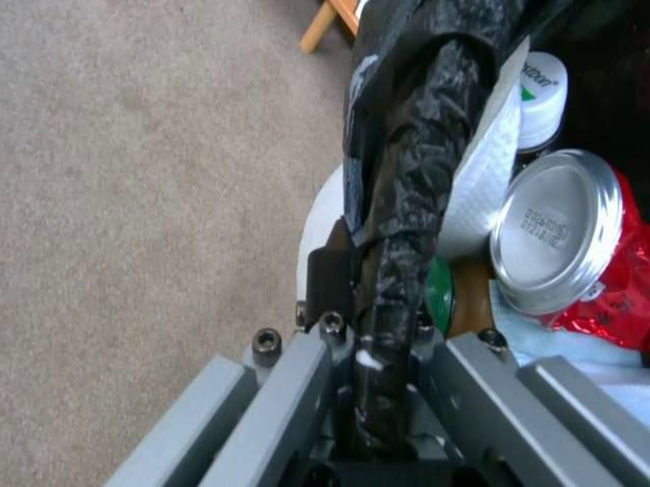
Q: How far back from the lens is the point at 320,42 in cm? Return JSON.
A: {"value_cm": 86.0}
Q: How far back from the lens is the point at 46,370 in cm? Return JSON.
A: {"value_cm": 39.6}
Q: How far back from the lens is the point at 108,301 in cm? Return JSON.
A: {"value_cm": 45.0}
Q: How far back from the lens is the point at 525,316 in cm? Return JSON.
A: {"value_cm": 14.2}
